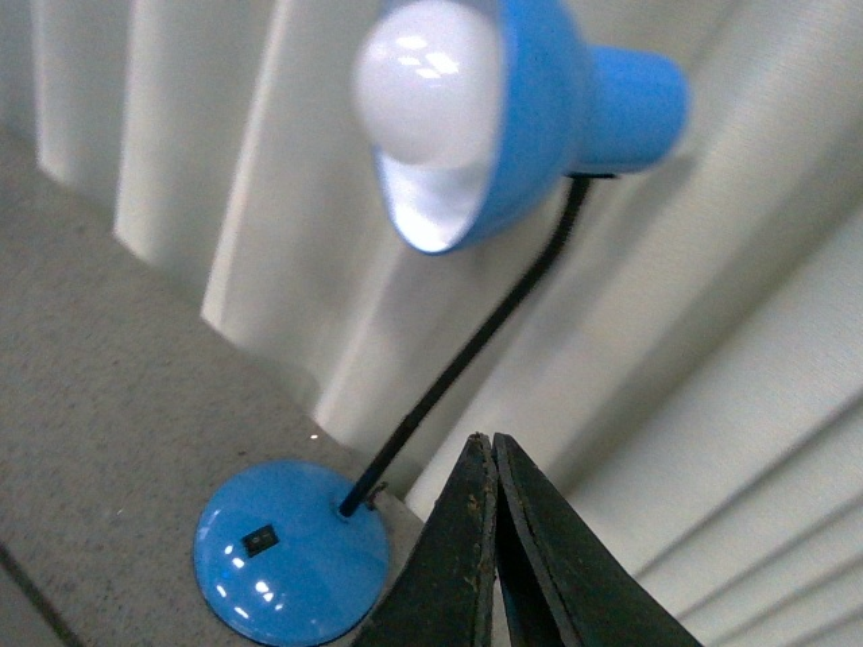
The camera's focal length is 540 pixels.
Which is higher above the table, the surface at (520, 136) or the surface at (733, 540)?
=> It's the surface at (520, 136).
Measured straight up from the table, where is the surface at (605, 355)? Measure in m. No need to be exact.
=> Its height is 0.23 m.
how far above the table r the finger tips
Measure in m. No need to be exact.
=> The drop is 0.30 m.
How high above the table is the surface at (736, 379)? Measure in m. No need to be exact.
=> Its height is 0.27 m.
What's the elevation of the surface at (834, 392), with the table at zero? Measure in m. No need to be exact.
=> Its height is 0.29 m.
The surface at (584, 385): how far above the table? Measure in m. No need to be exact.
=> Its height is 0.21 m.
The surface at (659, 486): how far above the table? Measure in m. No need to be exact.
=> It's 0.18 m up.
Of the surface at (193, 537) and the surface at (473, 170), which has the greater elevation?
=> The surface at (473, 170) is higher.
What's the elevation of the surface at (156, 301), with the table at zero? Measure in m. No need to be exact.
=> It's 0.00 m up.
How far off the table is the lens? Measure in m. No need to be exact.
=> It's 0.37 m up.
